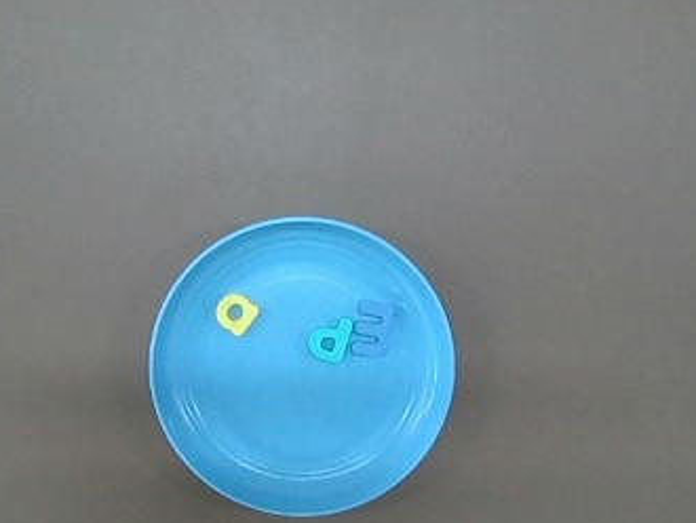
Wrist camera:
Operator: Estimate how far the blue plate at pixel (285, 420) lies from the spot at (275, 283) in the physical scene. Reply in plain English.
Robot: Taking depth into account, the spot at (275, 283) and the blue plate at pixel (285, 420) are 9.3 centimetres apart.
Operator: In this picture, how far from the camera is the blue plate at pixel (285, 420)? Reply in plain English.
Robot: The range from the camera to the blue plate at pixel (285, 420) is 54.7 centimetres.
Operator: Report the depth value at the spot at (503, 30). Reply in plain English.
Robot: The spot at (503, 30) appears at a camera distance of 54.7 centimetres.
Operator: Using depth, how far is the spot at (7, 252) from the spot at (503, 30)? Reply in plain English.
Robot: The straight-line distance between the spot at (7, 252) and the spot at (503, 30) is 35.9 centimetres.
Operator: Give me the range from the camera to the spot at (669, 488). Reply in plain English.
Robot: From the look of it, the spot at (669, 488) is 57.8 centimetres from the camera.
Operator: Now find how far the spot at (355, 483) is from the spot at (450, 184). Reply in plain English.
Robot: A string stretched from the spot at (450, 184) to the spot at (355, 483) would measure 20.9 centimetres.
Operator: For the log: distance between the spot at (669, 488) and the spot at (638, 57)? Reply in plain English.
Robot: From the spot at (669, 488) to the spot at (638, 57) it is 29.4 centimetres.
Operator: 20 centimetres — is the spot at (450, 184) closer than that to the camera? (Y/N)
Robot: N
